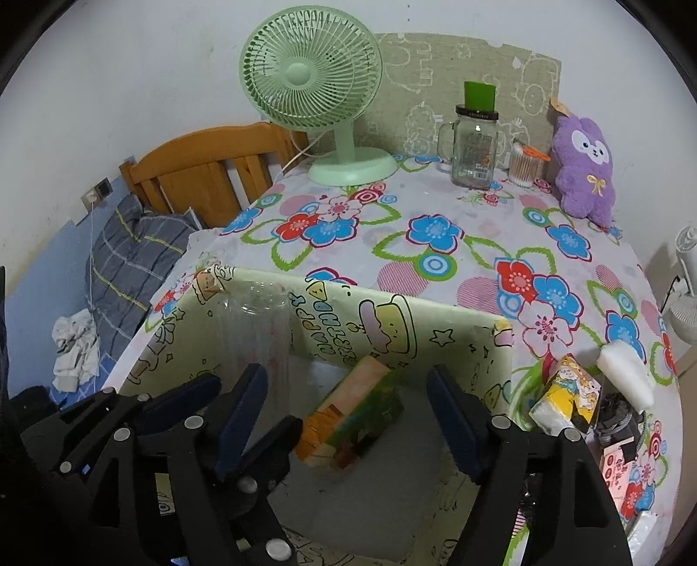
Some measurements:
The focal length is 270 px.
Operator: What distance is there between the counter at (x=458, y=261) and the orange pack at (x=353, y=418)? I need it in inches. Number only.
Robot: 8.8
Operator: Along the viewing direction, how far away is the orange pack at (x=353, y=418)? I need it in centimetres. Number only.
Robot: 13.7
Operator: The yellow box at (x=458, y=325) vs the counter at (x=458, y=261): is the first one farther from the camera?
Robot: no
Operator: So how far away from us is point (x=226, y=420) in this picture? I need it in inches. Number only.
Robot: 2.8
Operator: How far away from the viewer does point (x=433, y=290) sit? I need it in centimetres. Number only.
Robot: 26.4
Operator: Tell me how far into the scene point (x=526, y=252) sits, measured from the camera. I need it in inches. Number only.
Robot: 11.2
